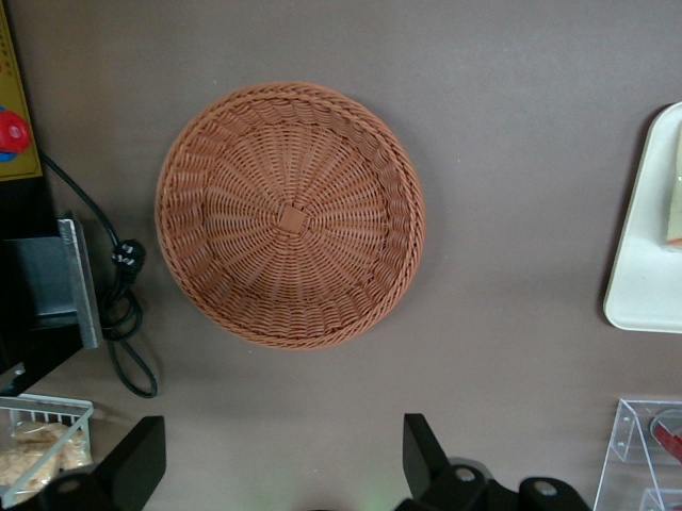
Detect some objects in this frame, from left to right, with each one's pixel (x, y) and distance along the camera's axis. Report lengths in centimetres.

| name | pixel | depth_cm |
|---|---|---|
| white plastic basket | [72, 413] | 54.4 |
| packaged bread | [76, 452] | 54.2 |
| brown wicker basket | [290, 214] | 47.8 |
| clear acrylic box | [642, 472] | 56.1 |
| white rectangular tray | [645, 291] | 49.3 |

